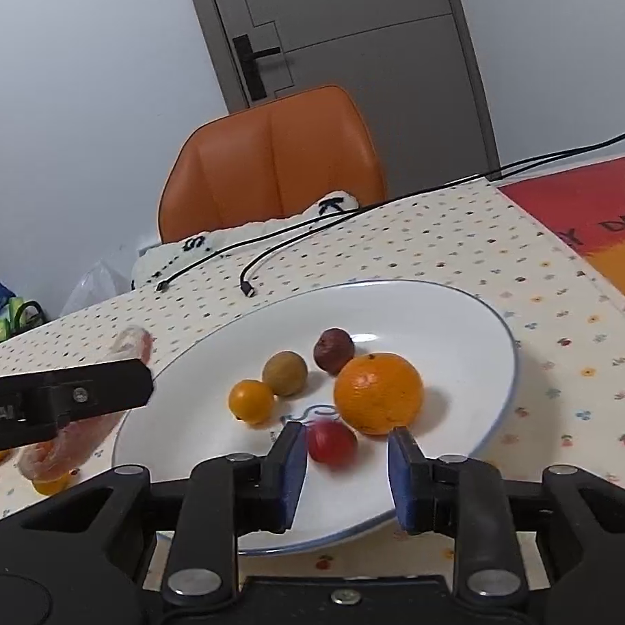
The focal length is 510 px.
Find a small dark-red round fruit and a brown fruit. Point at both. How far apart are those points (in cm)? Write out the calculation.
Small dark-red round fruit: at (332, 443), depth ≈ 22.9 cm
Brown fruit: at (332, 351), depth ≈ 29.2 cm
Offset across the image ≈ 3.8 cm
Depth offset = 29.2 − 22.9 = 6.3 cm
Distance = √(offset across the image² + depth offset²) = √(3.8² + 6.3²) = 7.4 cm
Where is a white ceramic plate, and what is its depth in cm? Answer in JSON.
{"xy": [461, 351], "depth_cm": 25.9}
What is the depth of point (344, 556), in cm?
19.1
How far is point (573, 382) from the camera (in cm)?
24.1
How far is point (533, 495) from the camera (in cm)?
8.6
